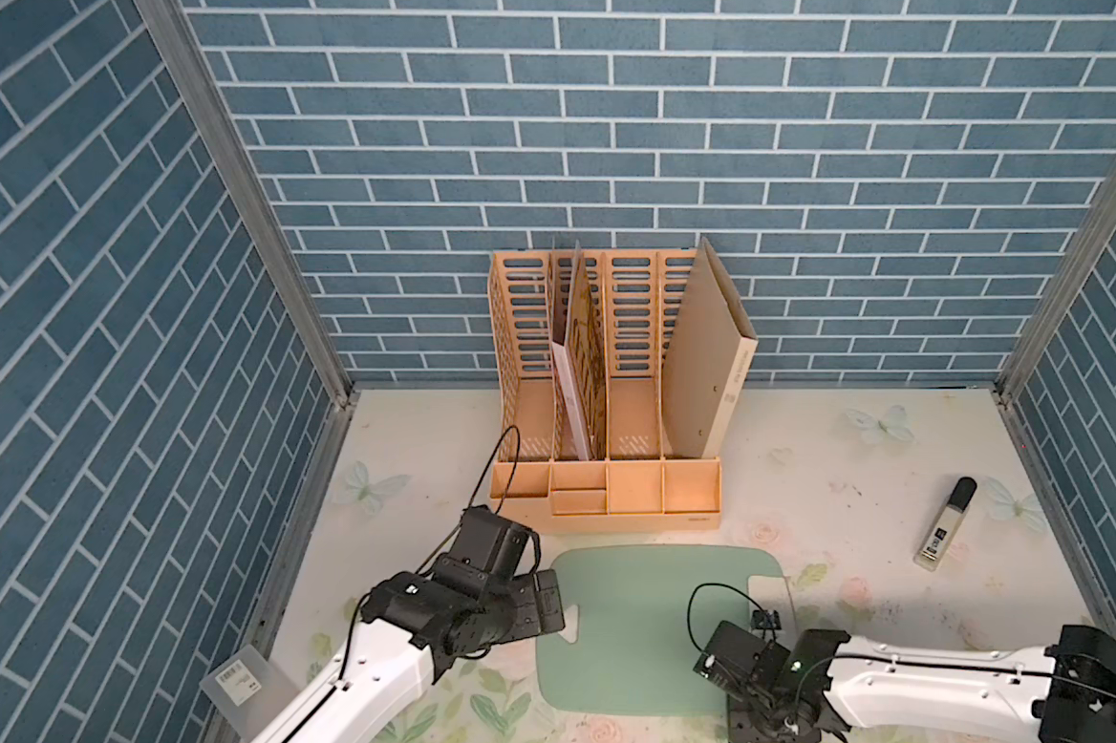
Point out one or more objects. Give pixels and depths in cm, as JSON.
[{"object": "wooden file organizer", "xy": [581, 388], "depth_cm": 95.2}, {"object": "book in organizer", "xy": [577, 362], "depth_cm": 91.1}]
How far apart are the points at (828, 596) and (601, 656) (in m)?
0.325
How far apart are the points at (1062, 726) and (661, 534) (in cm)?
63.8
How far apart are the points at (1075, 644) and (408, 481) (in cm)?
91.3
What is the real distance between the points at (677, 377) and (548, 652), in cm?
46.8
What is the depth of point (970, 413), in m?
1.220
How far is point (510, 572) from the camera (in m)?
0.655
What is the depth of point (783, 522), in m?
1.058
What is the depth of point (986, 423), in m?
1.203
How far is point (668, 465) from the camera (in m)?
1.011
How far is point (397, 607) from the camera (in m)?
0.558
